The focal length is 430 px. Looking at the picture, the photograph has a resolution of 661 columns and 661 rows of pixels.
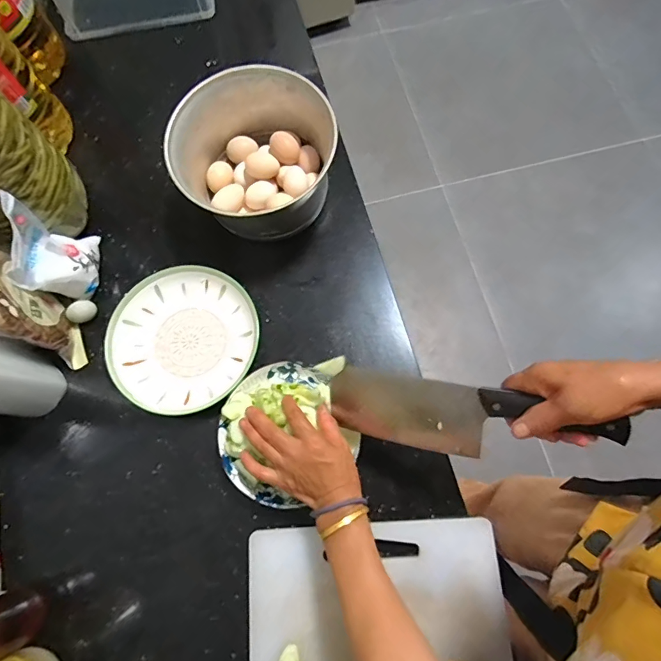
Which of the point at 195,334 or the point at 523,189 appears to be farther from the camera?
the point at 523,189

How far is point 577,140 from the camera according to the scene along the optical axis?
1770mm

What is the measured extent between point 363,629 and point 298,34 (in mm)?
939

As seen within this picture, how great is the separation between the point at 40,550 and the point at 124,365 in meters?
0.249

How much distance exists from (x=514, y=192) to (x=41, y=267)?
1414 mm

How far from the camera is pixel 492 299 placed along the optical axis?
1418mm

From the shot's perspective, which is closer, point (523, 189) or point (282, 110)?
point (282, 110)

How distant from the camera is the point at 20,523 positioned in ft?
1.780

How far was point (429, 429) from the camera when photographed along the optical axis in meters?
0.461

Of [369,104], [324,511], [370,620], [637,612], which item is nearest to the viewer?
[637,612]

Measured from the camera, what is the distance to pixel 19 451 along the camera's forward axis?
560mm

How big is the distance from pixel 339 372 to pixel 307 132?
0.376 m

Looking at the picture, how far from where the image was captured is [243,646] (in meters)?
0.492

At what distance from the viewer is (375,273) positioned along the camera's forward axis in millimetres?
620

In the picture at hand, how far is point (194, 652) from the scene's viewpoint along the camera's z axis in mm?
488

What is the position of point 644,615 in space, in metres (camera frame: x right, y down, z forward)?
(0.164, 0.149, 0.223)

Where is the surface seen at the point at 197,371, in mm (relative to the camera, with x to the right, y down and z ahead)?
(-182, 56, 581)

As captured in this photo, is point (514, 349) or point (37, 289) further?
point (514, 349)

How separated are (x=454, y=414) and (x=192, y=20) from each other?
79.9cm

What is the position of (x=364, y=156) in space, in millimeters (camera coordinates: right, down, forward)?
(139, -707, 1732)

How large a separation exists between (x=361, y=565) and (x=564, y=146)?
194.2cm

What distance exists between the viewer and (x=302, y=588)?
0.499 m

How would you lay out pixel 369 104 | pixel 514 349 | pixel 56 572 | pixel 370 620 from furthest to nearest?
pixel 369 104 → pixel 514 349 → pixel 56 572 → pixel 370 620
